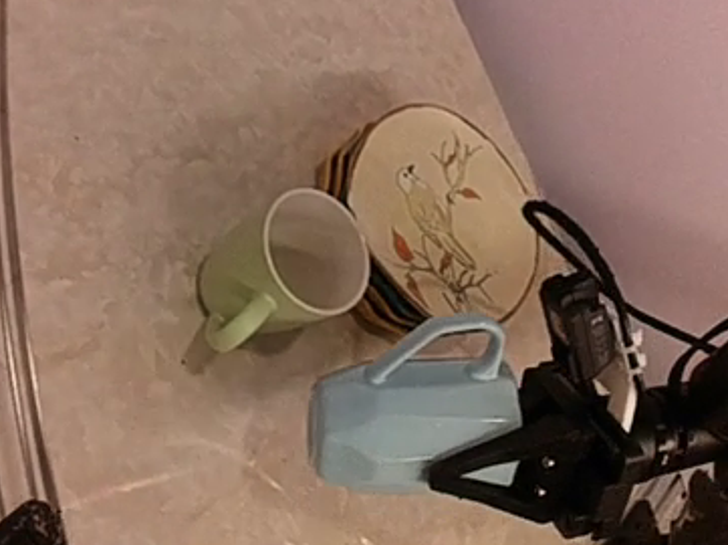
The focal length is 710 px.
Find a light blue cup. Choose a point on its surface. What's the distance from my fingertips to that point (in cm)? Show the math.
Where the fingertips would meet: at (367, 542), depth ≈ 9.4 cm
Light blue cup: at (386, 418), depth ≈ 35.4 cm
Forward = object depth - fingertip depth = 35.4 - 9.4 = 26.0 cm
Right of the fingertips ≈ 1.3 cm
Down from the fingertips ≈ 6.7 cm
Distance = √(forward² + right² + down²) = √(26.0² + 1.3² + 6.7²) = 26.9 cm
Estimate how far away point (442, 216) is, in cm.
60.1
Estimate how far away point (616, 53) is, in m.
0.822
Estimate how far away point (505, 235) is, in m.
0.626
